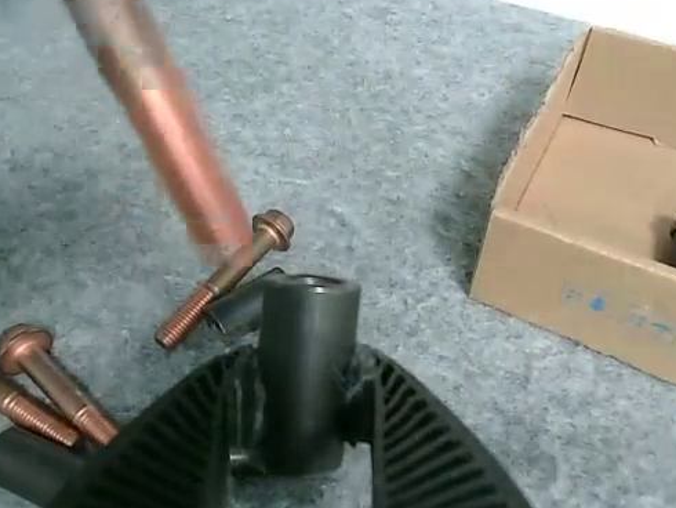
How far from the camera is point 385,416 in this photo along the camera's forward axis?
0.105 metres

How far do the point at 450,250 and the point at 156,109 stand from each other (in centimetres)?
20.3

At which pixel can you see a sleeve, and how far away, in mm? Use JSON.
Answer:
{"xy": [308, 316], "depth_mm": 114}

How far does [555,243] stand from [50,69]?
0.985 feet

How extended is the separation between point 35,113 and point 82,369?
0.556 feet

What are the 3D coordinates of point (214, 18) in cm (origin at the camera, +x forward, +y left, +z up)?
(40.6, 8.1, 15.4)

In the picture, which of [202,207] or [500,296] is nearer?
[202,207]

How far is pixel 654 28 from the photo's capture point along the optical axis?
40.0cm

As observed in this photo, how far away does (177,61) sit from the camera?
0.370m

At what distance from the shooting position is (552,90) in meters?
0.273

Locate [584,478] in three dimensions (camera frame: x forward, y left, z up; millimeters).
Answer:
(205, -80, -73)

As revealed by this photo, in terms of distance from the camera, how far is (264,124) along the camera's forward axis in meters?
0.330

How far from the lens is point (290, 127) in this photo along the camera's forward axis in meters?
0.330

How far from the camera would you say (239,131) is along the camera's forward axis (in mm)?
325

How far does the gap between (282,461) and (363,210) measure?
0.184 meters

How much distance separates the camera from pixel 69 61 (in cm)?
36.6

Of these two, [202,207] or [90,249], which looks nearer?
[202,207]

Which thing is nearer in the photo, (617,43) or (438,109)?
(617,43)
